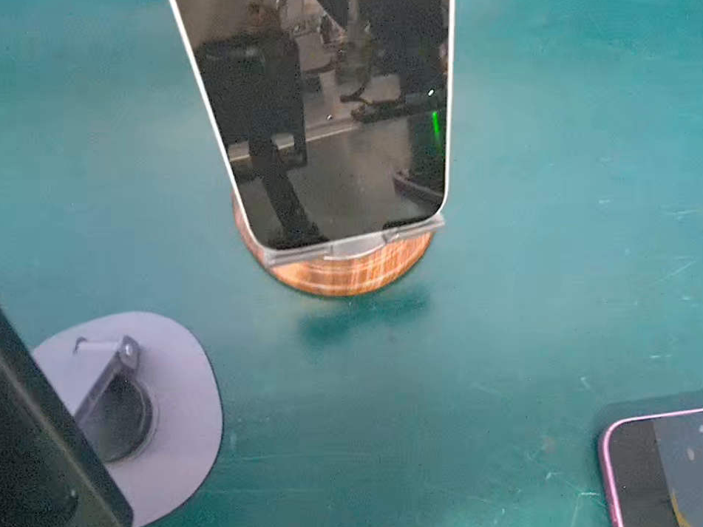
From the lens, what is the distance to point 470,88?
27.2 cm

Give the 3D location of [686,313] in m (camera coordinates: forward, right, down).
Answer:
(0.209, 0.156, 0.021)

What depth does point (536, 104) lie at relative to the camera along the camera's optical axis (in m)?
0.265

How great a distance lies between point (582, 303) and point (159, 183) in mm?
202

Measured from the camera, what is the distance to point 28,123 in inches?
10.91

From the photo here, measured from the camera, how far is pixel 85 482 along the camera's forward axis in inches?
5.27

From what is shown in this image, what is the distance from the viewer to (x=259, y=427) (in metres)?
0.203

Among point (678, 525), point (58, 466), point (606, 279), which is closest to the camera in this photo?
point (58, 466)

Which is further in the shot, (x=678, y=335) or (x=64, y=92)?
(x=64, y=92)

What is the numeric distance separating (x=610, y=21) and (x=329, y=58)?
9.11 inches

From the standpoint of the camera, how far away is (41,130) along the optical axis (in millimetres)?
275

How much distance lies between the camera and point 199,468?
0.647 feet

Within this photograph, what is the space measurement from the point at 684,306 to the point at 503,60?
0.503ft

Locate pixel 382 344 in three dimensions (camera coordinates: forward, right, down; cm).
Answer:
(21.4, 1.4, 3.4)

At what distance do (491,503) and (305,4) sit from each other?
0.165 metres

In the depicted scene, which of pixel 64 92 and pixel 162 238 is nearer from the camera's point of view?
pixel 162 238

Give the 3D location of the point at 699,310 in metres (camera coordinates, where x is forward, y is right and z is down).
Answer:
(0.209, 0.162, 0.020)

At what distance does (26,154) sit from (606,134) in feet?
0.917

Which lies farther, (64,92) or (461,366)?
(64,92)

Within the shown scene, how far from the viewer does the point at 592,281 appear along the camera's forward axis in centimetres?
21.9

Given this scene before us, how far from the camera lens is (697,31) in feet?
0.922

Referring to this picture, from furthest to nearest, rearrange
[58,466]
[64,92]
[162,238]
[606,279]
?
[64,92], [162,238], [606,279], [58,466]

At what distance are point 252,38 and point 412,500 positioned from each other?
0.152m
